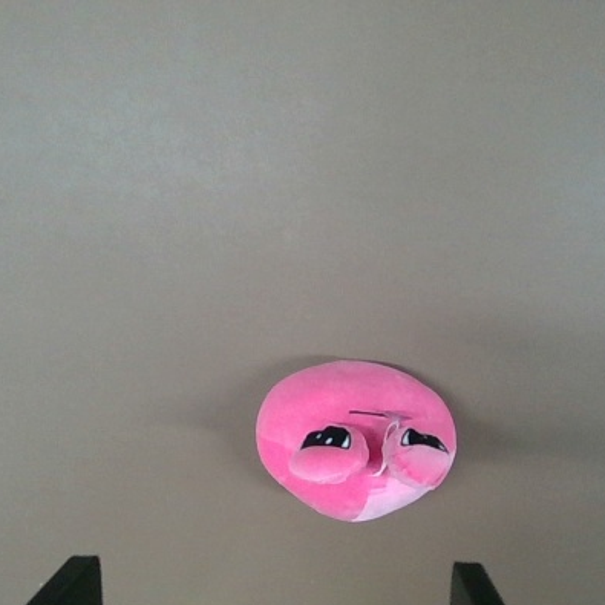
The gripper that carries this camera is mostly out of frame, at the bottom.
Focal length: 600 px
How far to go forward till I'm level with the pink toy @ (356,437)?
Approx. 30.0 centimetres.

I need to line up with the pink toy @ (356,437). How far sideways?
Right 4.3 centimetres.

